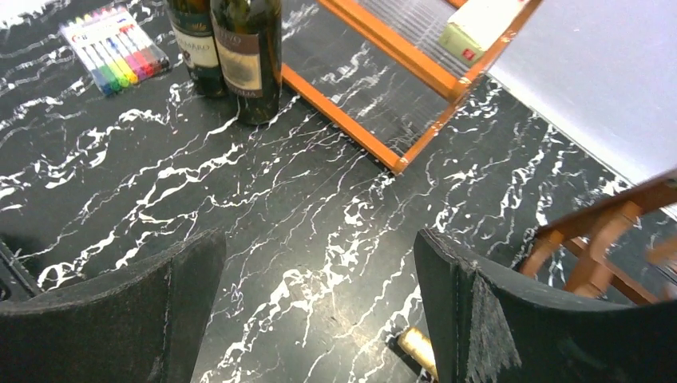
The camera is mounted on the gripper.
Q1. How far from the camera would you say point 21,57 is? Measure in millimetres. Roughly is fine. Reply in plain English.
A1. Looks like 489 millimetres.

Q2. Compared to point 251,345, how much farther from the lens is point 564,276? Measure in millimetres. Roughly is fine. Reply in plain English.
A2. That's about 94 millimetres.

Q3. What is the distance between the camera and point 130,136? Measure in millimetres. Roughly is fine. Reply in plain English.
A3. I'd say 469 millimetres.

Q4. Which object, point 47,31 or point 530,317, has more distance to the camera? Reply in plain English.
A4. Point 47,31 is further away.

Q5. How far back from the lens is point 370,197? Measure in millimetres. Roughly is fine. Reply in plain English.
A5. I'd say 491 millimetres.

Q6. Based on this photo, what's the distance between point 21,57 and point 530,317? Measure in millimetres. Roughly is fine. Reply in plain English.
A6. That's roughly 683 millimetres.

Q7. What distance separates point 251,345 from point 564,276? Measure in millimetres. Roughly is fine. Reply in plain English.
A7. About 436 millimetres, straight-line.

